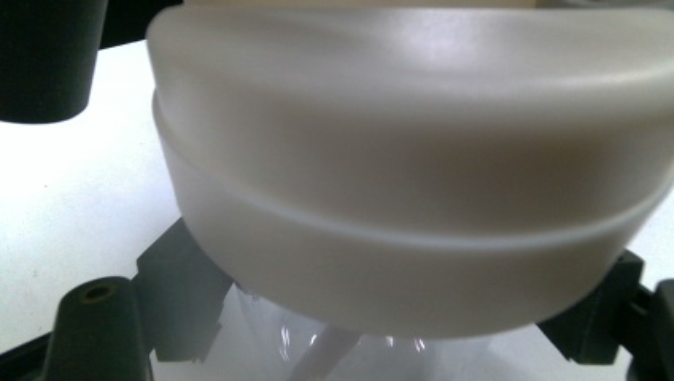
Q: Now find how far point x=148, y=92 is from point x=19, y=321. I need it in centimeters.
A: 20.3
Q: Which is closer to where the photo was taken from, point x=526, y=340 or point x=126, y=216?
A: point x=526, y=340
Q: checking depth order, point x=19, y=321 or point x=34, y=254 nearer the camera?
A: point x=19, y=321
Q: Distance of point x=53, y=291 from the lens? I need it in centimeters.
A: 13.9
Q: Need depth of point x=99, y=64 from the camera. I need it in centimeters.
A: 32.8
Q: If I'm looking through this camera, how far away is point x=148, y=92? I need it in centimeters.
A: 28.1
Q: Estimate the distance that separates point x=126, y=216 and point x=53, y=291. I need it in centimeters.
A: 4.4
